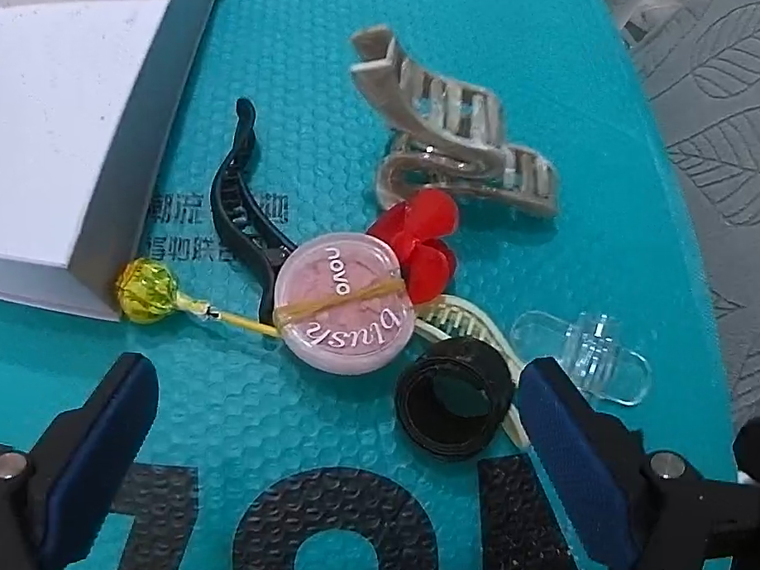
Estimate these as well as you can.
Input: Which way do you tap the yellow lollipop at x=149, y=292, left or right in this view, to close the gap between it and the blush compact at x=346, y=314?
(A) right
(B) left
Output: (A) right
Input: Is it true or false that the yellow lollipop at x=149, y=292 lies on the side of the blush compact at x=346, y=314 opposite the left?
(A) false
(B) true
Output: (A) false
